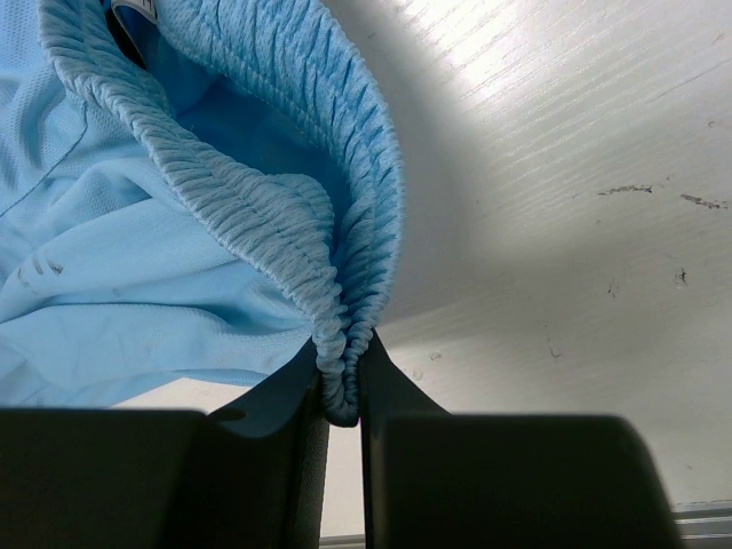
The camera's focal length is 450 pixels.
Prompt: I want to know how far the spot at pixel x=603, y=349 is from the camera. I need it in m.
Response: I'd say 0.174 m.

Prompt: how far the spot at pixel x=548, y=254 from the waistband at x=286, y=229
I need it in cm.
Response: Just about 9.6 cm.

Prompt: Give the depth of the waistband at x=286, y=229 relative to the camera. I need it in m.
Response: 0.137 m, roughly.

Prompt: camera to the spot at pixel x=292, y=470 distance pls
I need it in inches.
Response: Maybe 2.4 in.

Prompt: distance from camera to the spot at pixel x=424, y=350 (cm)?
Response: About 20.5 cm.

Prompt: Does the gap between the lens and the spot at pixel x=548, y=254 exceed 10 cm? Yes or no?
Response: Yes

